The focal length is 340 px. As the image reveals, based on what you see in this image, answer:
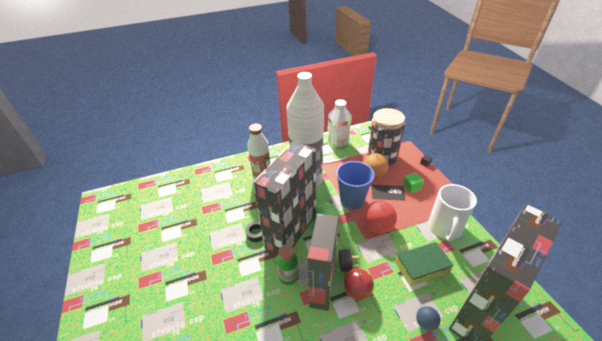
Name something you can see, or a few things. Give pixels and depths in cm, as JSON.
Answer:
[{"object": "cup", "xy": [354, 177], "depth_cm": 86.6}, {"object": "block", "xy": [412, 182], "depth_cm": 86.7}, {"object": "box", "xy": [287, 196], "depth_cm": 64.8}, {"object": "ball", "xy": [428, 318], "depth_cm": 60.6}]

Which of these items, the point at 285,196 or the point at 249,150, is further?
the point at 249,150

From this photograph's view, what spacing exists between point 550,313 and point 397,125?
0.506 m

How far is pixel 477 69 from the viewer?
2102mm

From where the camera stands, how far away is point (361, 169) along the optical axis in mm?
845

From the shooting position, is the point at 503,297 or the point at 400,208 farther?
the point at 400,208

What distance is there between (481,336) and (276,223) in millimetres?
411

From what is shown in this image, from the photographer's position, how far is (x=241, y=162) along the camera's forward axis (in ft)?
3.290

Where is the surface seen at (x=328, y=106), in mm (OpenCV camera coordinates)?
(182, -416, 2199)

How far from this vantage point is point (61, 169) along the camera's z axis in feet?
7.270

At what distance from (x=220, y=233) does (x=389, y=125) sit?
1.658 ft

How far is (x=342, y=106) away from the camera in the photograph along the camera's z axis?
951 mm

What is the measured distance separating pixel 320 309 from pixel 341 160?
0.457 metres

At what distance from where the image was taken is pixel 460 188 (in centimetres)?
75.9

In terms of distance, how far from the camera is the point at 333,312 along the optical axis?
2.161ft

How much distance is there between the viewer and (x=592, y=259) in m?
1.612

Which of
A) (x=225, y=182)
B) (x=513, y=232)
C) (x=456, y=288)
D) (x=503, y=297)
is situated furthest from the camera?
(x=225, y=182)

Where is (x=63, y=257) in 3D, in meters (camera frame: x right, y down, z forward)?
(-1.218, 0.444, 1.705)
